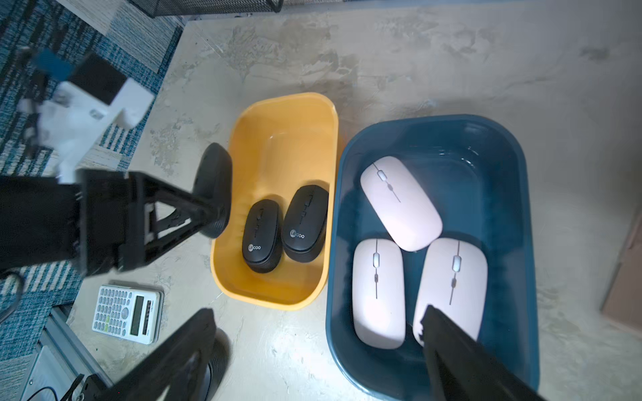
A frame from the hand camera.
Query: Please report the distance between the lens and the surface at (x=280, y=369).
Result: Roughly 30.0 centimetres
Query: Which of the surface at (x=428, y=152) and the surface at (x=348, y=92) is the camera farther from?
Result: The surface at (x=348, y=92)
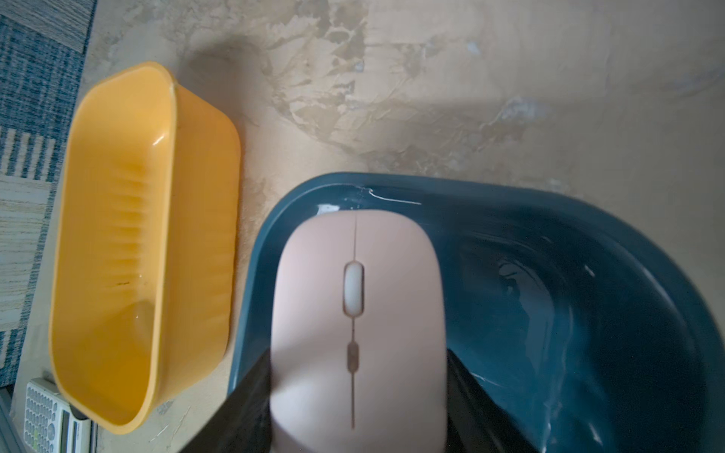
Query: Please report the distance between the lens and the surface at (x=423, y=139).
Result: Roughly 16.4 centimetres
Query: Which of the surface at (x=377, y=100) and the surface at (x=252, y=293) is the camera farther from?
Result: The surface at (x=377, y=100)
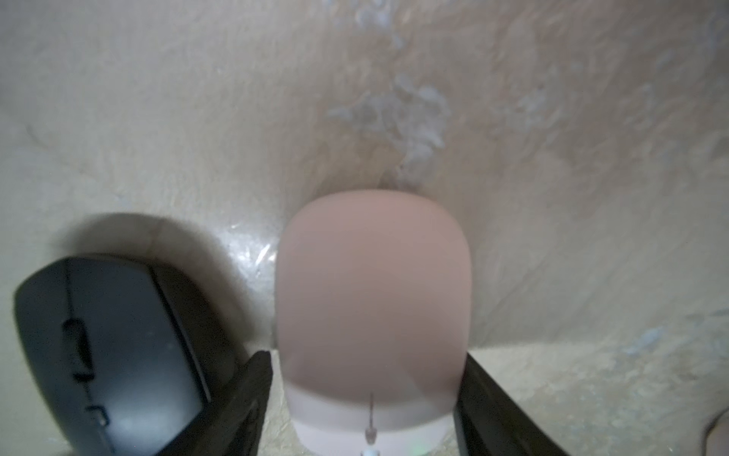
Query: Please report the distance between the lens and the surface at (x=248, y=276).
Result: Roughly 9.2 centimetres
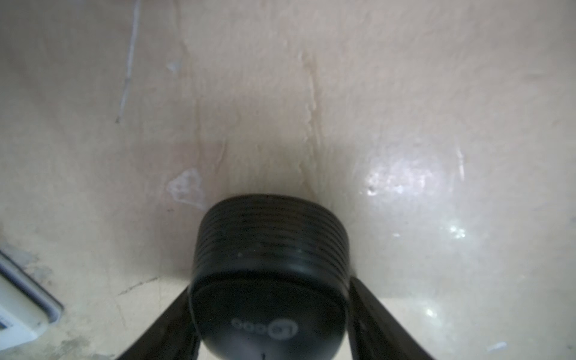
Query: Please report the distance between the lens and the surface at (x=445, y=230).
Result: Roughly 7.5 centimetres
